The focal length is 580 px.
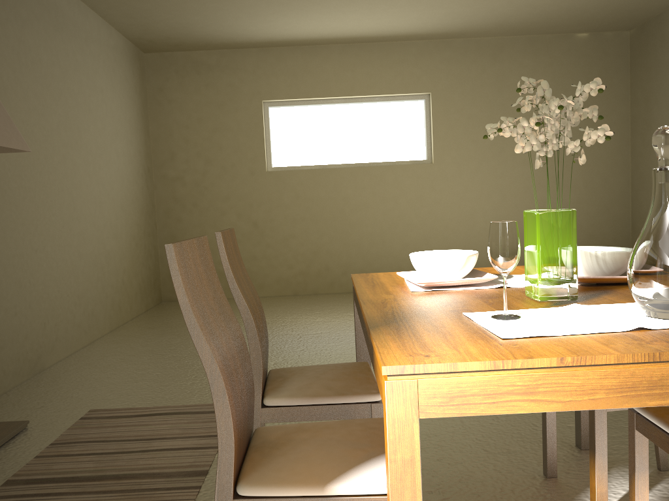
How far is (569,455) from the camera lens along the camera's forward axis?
2.41 meters

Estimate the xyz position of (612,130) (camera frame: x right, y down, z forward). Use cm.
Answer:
(336, -145, 701)

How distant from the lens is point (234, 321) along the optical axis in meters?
1.57

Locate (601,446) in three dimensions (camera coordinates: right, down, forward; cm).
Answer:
(85, 62, 184)

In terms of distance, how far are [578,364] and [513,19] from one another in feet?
20.0

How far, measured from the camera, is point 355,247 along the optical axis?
709 cm

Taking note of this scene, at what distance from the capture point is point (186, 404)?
10.7 ft

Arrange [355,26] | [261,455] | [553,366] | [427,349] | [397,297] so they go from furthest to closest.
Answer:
[355,26] > [397,297] > [261,455] > [427,349] > [553,366]

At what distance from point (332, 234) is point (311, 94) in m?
1.70

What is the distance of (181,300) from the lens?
125cm

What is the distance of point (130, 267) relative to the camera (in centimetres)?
606

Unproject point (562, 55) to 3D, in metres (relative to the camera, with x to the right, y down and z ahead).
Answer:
(2.73, -2.34, 6.93)

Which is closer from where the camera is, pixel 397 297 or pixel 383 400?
pixel 383 400

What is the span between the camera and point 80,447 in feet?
8.96

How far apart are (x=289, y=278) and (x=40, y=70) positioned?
3.64 metres

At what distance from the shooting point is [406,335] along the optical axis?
4.16 ft

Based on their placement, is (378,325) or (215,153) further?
(215,153)

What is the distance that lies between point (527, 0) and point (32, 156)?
15.4 ft

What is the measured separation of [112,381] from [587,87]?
3.39 meters

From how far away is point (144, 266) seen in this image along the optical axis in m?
6.51

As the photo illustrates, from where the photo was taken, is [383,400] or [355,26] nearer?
[383,400]

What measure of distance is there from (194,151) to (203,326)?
6.02 m

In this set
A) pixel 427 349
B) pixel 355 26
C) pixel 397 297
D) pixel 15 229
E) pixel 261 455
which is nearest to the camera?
pixel 427 349
